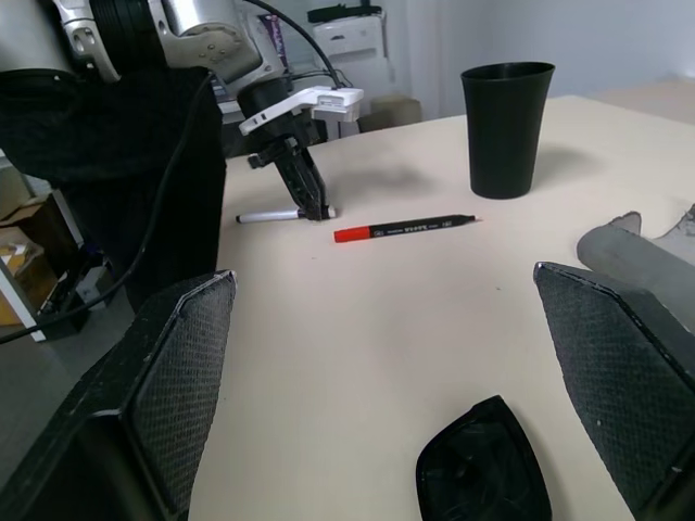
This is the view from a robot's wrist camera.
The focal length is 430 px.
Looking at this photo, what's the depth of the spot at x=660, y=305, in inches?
2.7 inches.
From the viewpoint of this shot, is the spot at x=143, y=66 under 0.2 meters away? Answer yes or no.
No.
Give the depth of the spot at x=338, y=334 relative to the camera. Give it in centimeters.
28.5 centimeters.
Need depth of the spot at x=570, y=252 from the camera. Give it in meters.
0.324 meters.
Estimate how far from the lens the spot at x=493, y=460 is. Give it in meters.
0.173 meters.
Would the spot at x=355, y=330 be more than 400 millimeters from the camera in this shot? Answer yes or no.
No.
